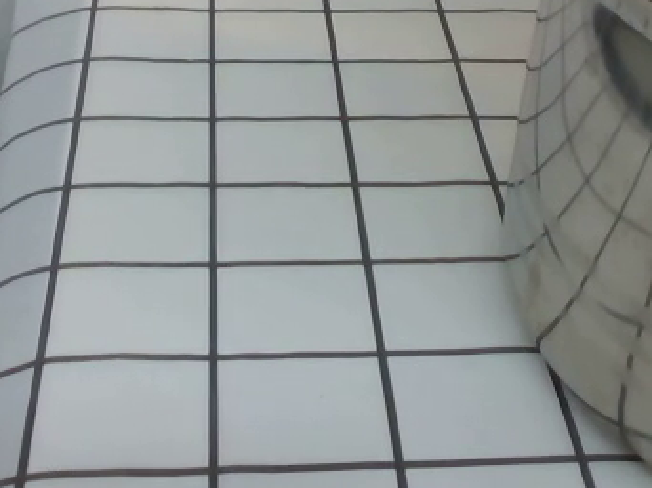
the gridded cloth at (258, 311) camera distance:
0.355m
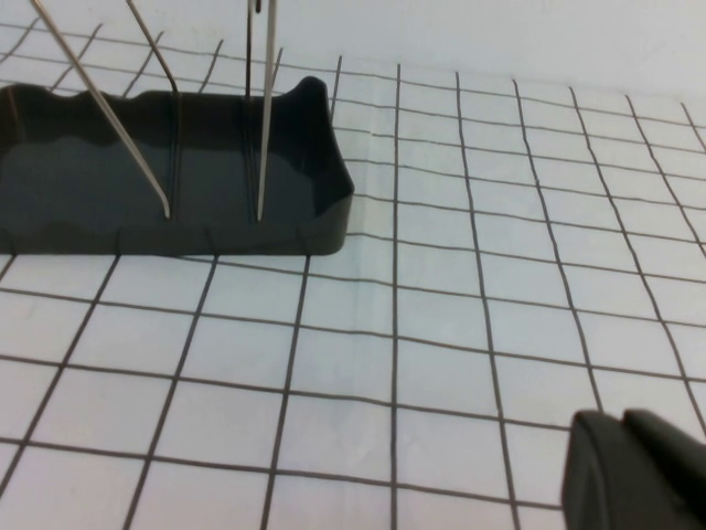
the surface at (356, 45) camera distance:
0.555m
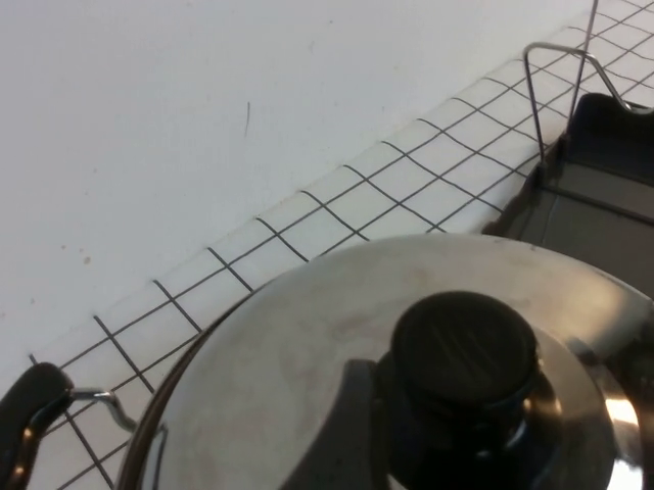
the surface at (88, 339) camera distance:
0.470m
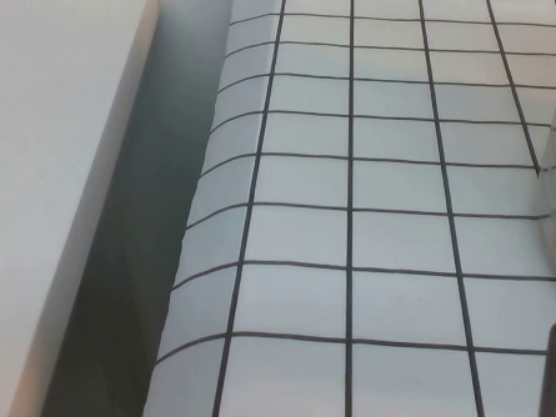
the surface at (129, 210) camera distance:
0.729m
